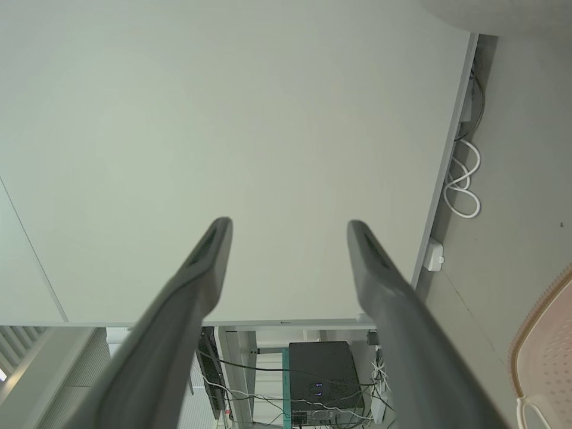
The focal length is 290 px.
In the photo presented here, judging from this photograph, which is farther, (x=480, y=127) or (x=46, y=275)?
(x=46, y=275)

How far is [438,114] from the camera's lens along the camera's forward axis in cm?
68.7

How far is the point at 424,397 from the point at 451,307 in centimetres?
95.4

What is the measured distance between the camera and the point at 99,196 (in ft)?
2.497

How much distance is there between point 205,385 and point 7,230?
0.978 metres

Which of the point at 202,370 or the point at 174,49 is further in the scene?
the point at 202,370

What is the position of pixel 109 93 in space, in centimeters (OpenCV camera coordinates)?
(-39.1, -26.7, 64.1)

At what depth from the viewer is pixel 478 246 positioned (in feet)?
2.387

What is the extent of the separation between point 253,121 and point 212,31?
19.9cm

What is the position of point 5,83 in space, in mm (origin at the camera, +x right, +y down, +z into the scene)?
(-612, -287, 615)

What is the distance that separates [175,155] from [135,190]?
15.1cm

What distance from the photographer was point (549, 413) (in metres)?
0.380

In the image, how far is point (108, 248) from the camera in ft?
2.762

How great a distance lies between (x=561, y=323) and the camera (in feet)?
1.243

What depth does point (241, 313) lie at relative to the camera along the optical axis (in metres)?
0.993

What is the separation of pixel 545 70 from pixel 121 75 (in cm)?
84.9

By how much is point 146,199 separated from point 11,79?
0.378 meters

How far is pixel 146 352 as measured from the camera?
0.200ft

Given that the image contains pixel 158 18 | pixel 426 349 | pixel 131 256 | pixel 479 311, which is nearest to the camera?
pixel 426 349

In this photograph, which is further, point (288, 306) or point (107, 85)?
point (288, 306)

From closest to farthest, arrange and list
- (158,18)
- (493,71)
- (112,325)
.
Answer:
(158,18) < (493,71) < (112,325)

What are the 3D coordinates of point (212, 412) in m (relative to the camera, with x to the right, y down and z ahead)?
(-0.356, 0.954, 1.396)

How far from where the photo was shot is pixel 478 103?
2.279 ft
